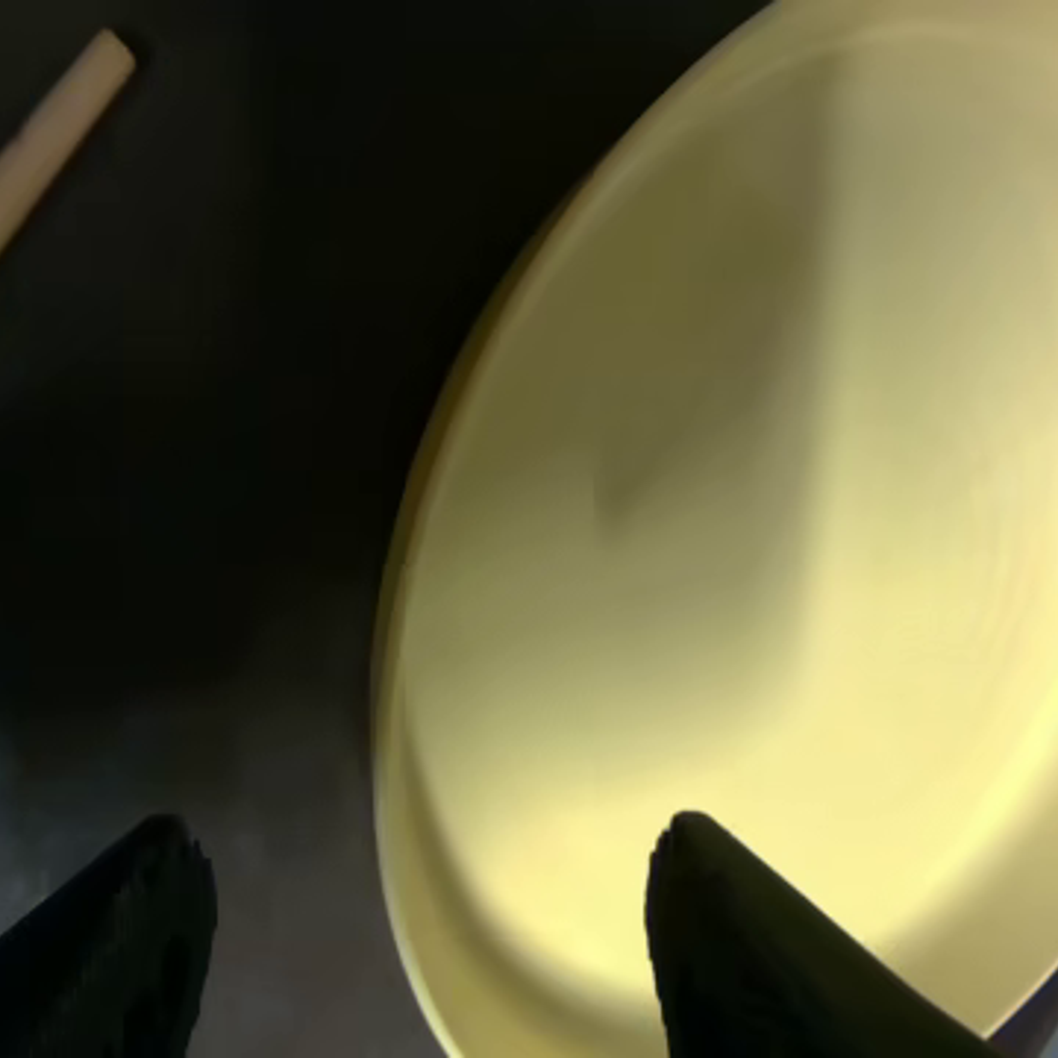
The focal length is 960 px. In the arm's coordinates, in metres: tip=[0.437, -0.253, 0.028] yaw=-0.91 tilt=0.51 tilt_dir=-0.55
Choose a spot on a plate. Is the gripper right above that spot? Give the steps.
Plate: pixel (847, 515)
Spot straight below the gripper: (292, 733)
Error right in the image ≈ 0.092 m
Error up in the image ≈ 0.019 m
Image right, in the arm's axes = (cos(yaw), sin(yaw)) = (cos(-0.91), sin(-0.91)) = (0.614, -0.790)
Image up, in the arm's axes = (-sin(yaw), cos(yaw)) = (0.790, 0.614)
Move = error right · image right + error up · image up = 0.092 · (0.614, -0.790) + 0.019 · (0.790, 0.614) = (0.071, -0.061) m
Target = tip + move = (0.437, -0.253) + (0.071, -0.061) = (0.508, -0.314) m
Length of the move = √(0.071² + (-0.061)²) = 0.094 m
Lined up (within 0.02 m)? 0.094 ≥ 0.02, so no
